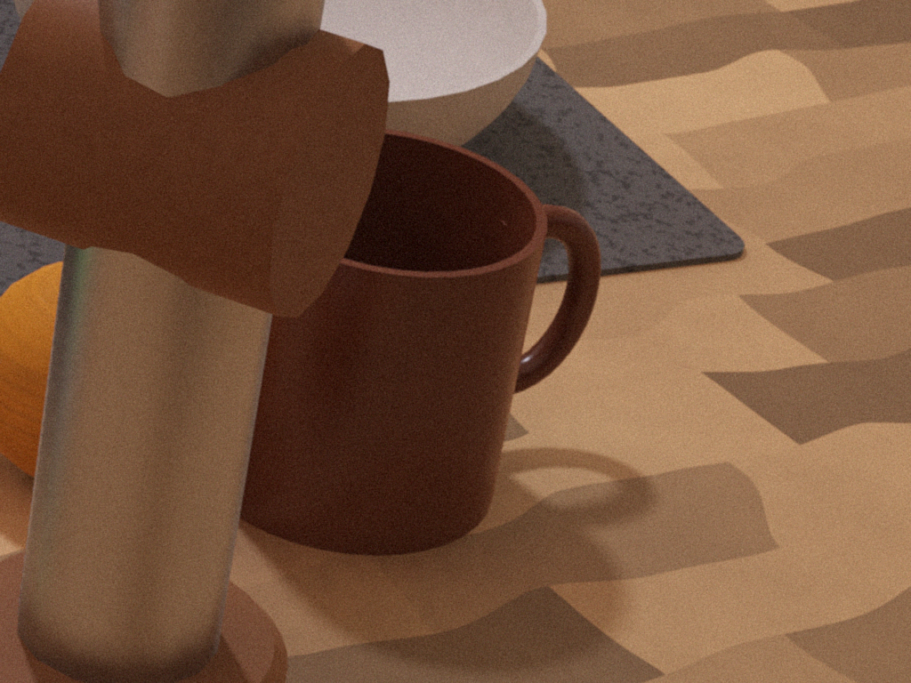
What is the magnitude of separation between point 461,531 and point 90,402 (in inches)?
8.26

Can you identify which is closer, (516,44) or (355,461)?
(355,461)

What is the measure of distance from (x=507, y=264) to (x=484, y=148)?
26.9 centimetres

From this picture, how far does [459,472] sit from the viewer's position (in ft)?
3.328

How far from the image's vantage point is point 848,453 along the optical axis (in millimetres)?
1112

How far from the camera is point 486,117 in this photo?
3.867 ft

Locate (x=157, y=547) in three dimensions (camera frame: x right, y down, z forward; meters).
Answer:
(-0.072, 0.050, 0.859)

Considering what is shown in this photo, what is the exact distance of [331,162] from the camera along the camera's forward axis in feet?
2.688

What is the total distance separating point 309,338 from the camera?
0.984 m

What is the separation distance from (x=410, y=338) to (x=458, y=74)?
11.25 inches

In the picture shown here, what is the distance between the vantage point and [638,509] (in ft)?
3.483

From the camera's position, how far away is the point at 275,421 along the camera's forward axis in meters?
1.000

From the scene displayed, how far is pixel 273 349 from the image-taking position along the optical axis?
992 millimetres

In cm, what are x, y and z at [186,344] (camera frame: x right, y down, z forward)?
(-6.3, 0.1, 83.2)

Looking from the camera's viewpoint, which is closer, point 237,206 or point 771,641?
point 237,206

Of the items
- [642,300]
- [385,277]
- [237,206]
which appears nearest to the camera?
[237,206]

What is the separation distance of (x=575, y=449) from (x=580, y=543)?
0.053 metres
